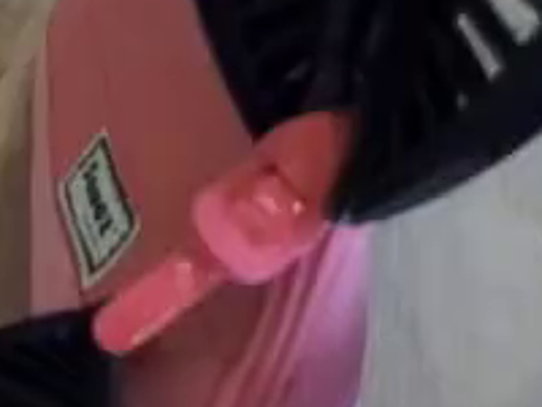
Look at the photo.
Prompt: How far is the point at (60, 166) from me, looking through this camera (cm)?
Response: Around 23.3 cm.

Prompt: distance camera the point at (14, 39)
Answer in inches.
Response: Roughly 13.6 in.

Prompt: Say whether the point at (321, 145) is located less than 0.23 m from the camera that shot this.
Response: yes

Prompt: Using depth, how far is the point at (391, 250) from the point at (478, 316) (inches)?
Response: The distance is about 1.3 in.

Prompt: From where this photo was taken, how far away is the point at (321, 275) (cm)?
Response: Close to 19.2 cm.

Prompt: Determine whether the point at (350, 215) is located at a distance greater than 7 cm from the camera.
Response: yes

